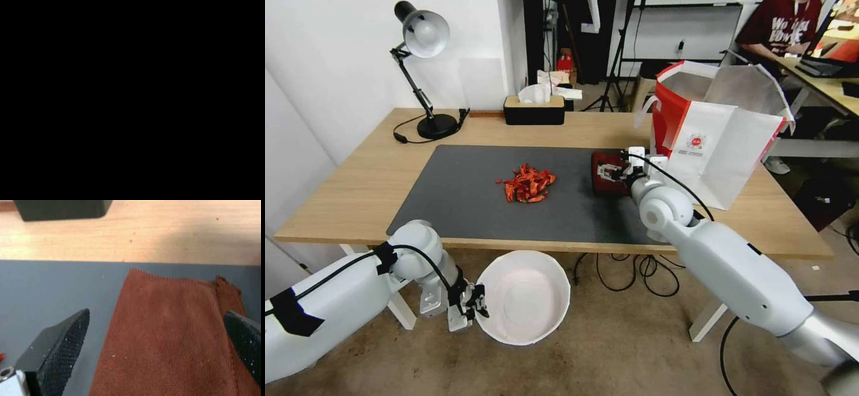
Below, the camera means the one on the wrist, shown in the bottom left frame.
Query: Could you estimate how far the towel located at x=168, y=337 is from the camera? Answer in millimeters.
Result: The camera is 173 mm from the towel located at x=168, y=337.
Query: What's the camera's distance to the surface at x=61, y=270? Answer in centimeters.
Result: It's roughly 30.4 cm from the lens.
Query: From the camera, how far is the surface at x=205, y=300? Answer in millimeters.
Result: It's 199 mm away.
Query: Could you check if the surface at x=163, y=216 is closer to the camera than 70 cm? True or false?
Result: True.
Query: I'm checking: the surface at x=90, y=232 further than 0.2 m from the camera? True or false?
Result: True.
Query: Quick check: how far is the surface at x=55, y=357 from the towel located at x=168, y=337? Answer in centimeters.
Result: About 12.0 cm, straight-line.
